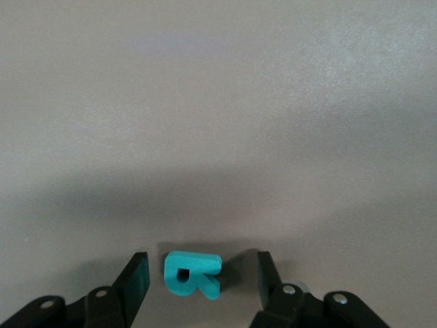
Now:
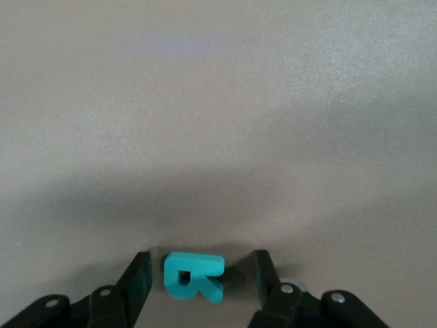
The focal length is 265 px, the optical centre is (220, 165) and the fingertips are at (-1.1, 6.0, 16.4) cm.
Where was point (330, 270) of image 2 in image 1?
[320, 270]
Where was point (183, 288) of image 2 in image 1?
[182, 285]
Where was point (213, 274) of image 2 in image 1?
[211, 273]
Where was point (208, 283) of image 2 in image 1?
[206, 281]
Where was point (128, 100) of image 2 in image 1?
[133, 106]
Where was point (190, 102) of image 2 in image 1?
[193, 109]
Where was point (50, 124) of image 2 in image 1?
[59, 127]
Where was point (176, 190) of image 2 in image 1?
[177, 192]
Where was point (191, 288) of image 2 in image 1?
[190, 284]
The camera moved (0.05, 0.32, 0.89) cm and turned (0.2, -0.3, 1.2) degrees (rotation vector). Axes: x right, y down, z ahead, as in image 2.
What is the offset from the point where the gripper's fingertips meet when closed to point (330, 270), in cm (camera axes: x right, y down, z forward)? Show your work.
Same point in image 1: (320, 270)
Lens distortion: small
Corrected for the turn = (320, 270) rotated by (-0.2, 0.3, -1.2) degrees = (324, 269)
Disparity in x = 324 - 330 = -6 px, too small to triangulate
Depth by eye ≈ 14.8 cm
Right of the camera = (x - centre x) × depth / focal length = (330 - 220) × 14.8 / 265 = 6.1 cm
Down from the camera = (y - centre y) × depth / focal length = (270 - 165) × 14.8 / 265 = 5.9 cm
From the fingertips = (right, down, depth) - fingertips = (6.1, 5.9, 14.8) - (-1.1, 6.0, 16.4) = (7.2, -0.1, -1.6) cm
Between the fingers? no
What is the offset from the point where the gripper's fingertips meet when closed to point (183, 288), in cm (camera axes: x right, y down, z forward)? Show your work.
Same point in image 1: (182, 285)
Lens distortion: small
Corrected for the turn = (182, 285) rotated by (-0.2, 0.3, -1.2) degrees = (186, 287)
Disparity in x = 186 - 183 = 3 px, too small to triangulate
Depth by eye ≈ 14.9 cm
Right of the camera = (x - centre x) × depth / focal length = (183 - 220) × 14.9 / 265 = -2.1 cm
Down from the camera = (y - centre y) × depth / focal length = (288 - 165) × 14.9 / 265 = 6.9 cm
From the fingertips = (right, down, depth) - fingertips = (-2.1, 6.9, 14.9) - (-1.1, 6.0, 16.4) = (-1.0, 0.9, -1.5) cm
Between the fingers? yes
